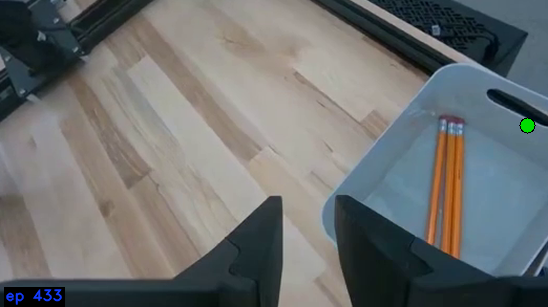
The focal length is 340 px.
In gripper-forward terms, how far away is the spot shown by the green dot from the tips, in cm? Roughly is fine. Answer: approximately 18 centimetres
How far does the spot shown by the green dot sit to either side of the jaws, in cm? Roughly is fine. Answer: right: 21 centimetres
